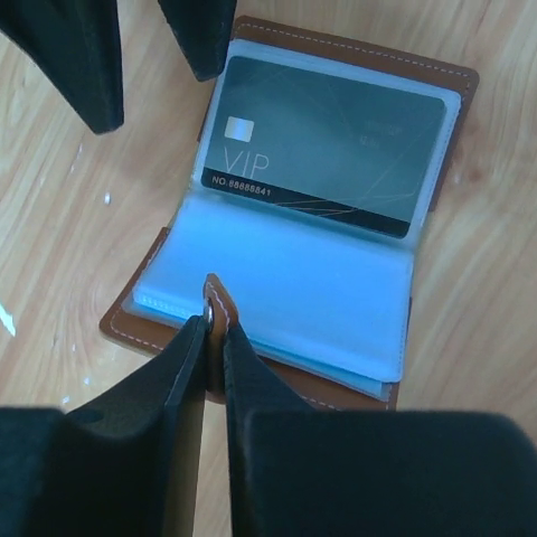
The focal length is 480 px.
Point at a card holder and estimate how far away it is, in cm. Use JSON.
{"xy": [133, 323], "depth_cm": 16.1}
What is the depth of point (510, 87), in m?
0.194
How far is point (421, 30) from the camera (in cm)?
19.9
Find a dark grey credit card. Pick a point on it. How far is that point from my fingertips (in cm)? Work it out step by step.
Where the fingertips would meet: at (213, 329), depth: about 14.9 cm
Dark grey credit card: at (324, 139), depth: about 18.4 cm
Ahead = object depth - fingertip depth = 18.4 - 14.9 = 3.5 cm
Right of the fingertips: about 4.1 cm
Down from the fingertips: about -6.8 cm
Straight-line distance = sqrt(ahead^2 + right^2 + down^2) = sqrt(3.5^2 + 4.1^2 + (-6.8)^2) = 8.7 cm
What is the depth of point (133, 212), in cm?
21.7
